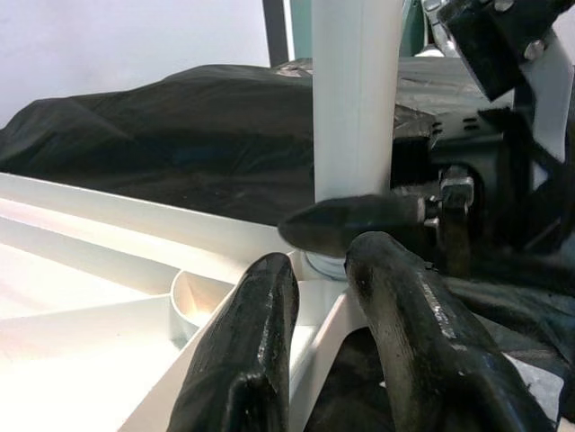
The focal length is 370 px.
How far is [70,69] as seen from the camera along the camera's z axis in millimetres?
574

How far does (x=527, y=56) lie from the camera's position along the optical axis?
0.396 ft

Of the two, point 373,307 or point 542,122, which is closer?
point 373,307

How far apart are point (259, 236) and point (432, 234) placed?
0.080 metres

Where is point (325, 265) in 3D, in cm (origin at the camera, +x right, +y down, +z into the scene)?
(1.4, 2.0, 15.0)

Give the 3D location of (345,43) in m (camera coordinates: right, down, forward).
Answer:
(0.019, -0.059, 0.126)

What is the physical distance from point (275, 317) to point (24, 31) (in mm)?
650

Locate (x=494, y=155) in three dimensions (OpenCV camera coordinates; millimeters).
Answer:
(74, -22, 133)

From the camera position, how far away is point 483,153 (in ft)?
0.441

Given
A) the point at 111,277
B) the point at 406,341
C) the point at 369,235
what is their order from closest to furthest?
1. the point at 406,341
2. the point at 369,235
3. the point at 111,277

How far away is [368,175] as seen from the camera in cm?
14.6

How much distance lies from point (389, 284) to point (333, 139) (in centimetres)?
8.1

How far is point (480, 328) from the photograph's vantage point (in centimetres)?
6.2

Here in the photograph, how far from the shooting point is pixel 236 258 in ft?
0.625

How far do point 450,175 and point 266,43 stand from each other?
80.5 cm

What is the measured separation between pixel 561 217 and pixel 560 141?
0.027 meters

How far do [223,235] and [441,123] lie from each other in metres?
0.117

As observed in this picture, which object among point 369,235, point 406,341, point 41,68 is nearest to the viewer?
point 406,341

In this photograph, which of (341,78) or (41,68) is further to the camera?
(41,68)

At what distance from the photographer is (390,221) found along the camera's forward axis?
13.1cm

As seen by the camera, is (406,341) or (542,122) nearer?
(406,341)

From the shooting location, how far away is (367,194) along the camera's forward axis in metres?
0.144

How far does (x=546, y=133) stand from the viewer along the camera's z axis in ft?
0.411
